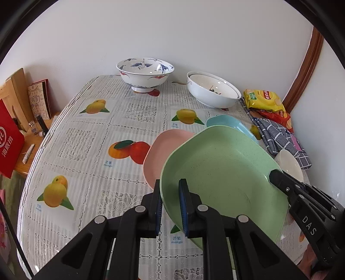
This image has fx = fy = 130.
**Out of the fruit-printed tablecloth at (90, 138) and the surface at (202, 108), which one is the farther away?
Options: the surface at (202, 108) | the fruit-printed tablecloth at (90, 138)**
the surface at (202, 108)

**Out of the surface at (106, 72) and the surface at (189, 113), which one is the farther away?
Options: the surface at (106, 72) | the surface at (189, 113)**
the surface at (106, 72)

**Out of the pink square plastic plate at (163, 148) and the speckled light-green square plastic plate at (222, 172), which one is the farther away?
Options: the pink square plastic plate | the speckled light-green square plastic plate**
the pink square plastic plate

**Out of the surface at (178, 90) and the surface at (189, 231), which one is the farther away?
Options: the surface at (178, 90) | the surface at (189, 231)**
the surface at (178, 90)

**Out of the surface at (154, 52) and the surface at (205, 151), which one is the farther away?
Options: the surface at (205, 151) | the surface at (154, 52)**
the surface at (154, 52)

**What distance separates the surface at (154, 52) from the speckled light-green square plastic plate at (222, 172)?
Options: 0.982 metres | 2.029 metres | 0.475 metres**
0.475 metres

